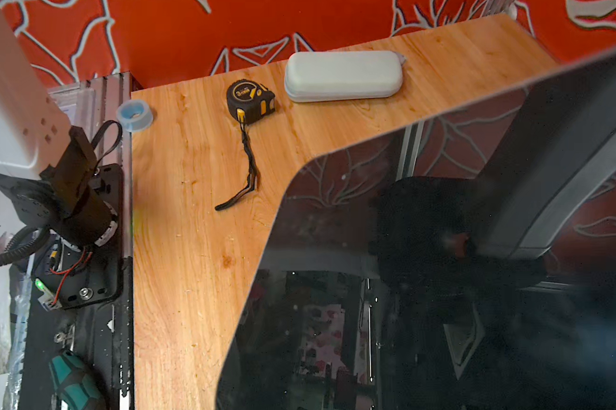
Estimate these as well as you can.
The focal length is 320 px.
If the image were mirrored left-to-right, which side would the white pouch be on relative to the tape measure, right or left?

Left.

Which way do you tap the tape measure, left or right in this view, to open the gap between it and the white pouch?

Left.

